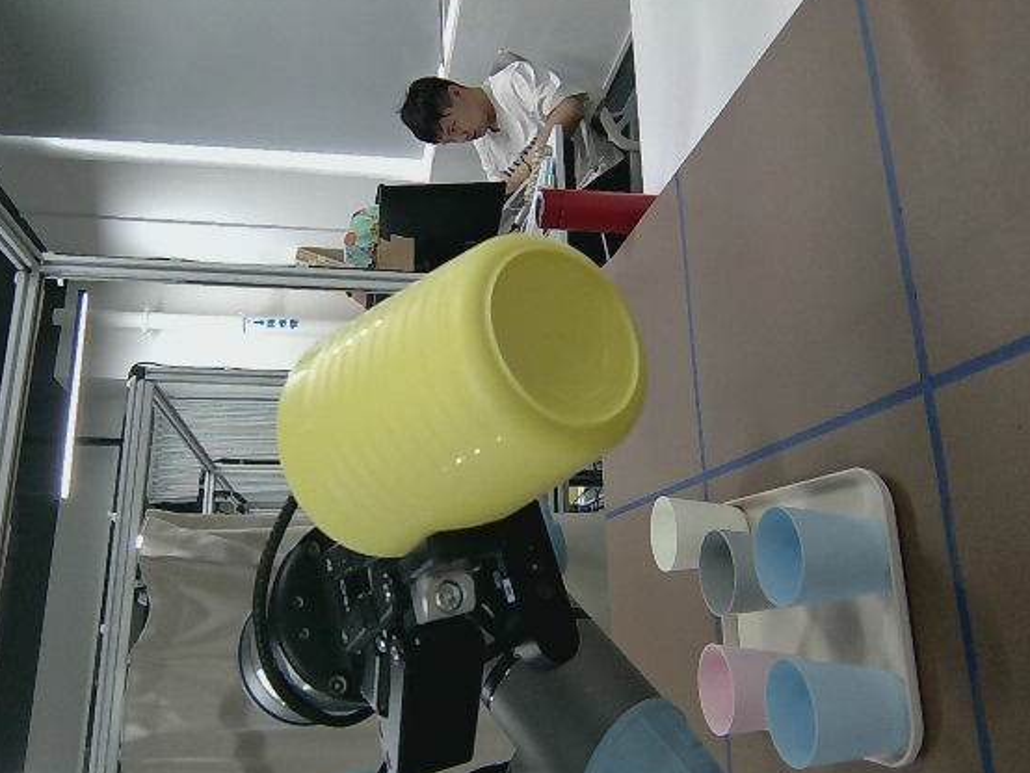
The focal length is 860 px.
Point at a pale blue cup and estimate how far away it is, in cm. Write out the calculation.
Position in the image: (830, 712)
Endpoints: (838, 664), (838, 762)
Size in pixels = 762 - 664 = 98 px
Real size ≈ 6.7 cm
Distance from the camera = focal length × real size / size in pixels = 860 × 6.7 / 98 = 58.8 cm
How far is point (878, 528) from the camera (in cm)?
65.1
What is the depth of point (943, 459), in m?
0.601
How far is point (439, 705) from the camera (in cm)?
32.4
